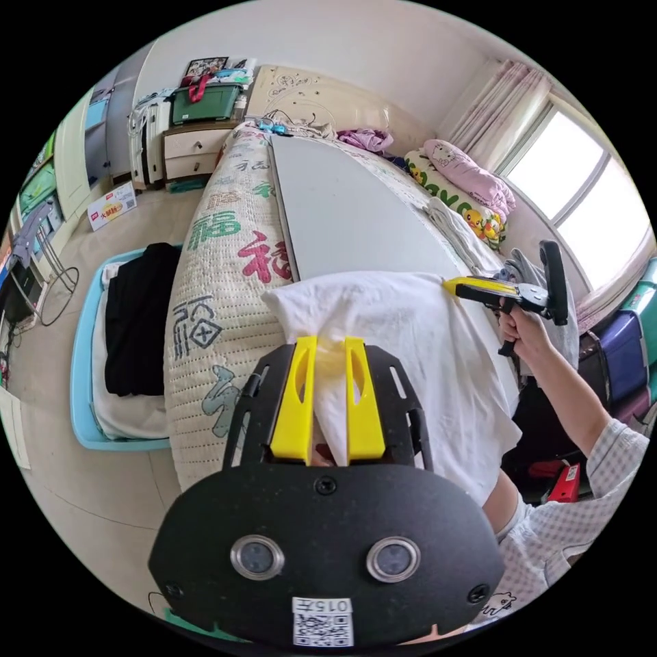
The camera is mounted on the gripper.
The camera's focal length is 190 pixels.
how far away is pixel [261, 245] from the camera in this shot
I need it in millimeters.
287 mm
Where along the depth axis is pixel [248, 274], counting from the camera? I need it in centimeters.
25.0 cm
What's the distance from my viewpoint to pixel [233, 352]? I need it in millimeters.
192 mm
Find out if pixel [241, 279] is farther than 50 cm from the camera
nope
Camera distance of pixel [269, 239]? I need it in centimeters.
29.9 cm
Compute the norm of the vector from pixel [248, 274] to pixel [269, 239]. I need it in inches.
3.6 in
